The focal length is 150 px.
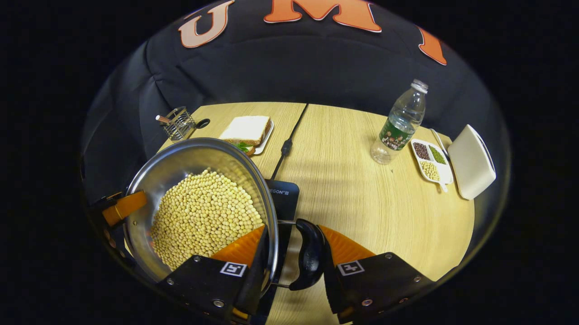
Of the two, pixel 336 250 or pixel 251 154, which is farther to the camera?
pixel 251 154

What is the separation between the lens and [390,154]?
266mm

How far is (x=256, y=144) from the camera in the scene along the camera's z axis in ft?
1.02

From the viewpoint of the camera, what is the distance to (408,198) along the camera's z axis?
23.9 centimetres

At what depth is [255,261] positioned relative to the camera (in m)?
0.08

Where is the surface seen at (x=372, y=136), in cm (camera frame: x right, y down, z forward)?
(23.4, -9.5, 36.0)

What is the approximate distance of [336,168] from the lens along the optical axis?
11.93 inches

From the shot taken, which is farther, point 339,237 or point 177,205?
point 177,205

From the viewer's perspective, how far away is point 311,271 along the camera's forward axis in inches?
3.32

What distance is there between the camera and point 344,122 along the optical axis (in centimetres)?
40.0

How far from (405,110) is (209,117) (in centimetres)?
59.6

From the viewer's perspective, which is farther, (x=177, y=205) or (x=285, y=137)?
(x=285, y=137)

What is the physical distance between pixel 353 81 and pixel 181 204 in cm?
60.5

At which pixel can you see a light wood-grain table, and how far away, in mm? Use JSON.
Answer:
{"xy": [362, 203], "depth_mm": 251}

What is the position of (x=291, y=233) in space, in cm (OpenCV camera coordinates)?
(0.2, 13.0, 22.1)

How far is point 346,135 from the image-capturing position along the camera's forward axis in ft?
1.18

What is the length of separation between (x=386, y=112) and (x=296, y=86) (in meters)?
0.38

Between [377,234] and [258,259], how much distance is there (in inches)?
9.34

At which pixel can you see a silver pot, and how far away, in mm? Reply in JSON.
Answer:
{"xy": [181, 162], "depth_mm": 184}
